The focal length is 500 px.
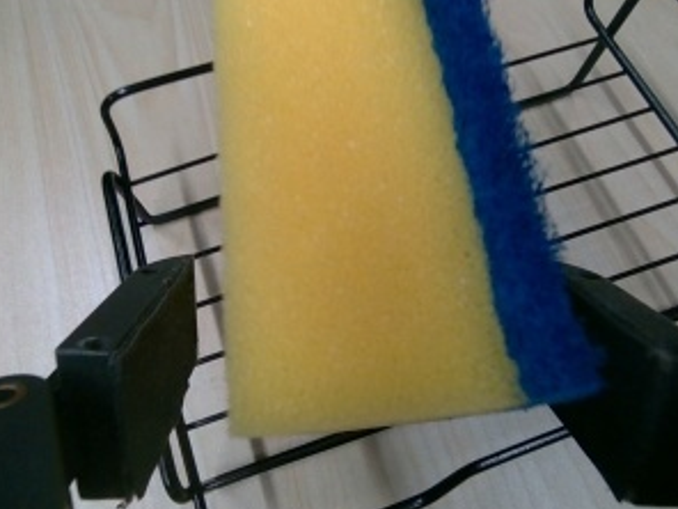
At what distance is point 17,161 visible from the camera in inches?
8.54

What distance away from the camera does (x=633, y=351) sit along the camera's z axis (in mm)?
73

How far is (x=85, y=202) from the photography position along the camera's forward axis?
8.25 inches

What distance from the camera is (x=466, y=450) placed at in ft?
0.580

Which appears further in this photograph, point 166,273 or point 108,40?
point 108,40

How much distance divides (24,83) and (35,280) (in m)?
0.105

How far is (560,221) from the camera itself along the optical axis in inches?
8.18

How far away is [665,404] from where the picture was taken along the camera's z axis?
0.068m

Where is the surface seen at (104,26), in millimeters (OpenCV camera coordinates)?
(-120, -117, 245)

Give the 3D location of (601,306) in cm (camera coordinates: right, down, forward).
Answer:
(4.1, 0.8, 8.1)

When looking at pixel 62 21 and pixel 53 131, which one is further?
pixel 62 21

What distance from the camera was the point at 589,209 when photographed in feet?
0.689

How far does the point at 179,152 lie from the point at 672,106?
0.220 metres

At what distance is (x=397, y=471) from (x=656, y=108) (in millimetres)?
160

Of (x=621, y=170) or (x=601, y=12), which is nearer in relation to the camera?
(x=621, y=170)

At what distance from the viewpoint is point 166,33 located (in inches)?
9.58
